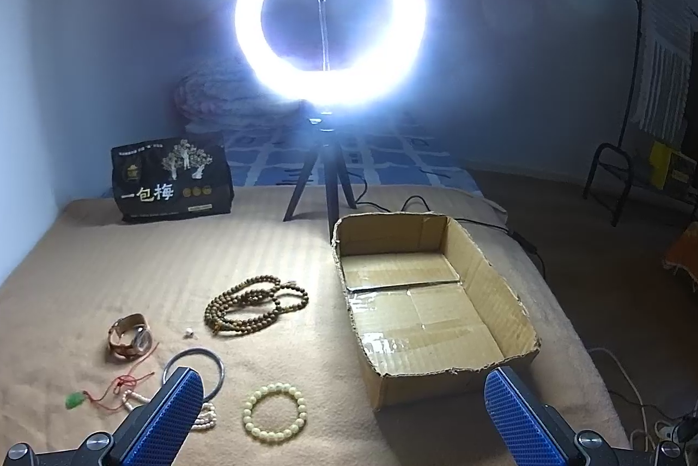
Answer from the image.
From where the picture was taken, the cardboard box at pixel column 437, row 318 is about 37.1cm away.
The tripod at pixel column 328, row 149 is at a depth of 46.7cm.
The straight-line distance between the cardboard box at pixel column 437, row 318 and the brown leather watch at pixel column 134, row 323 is 36.2cm.
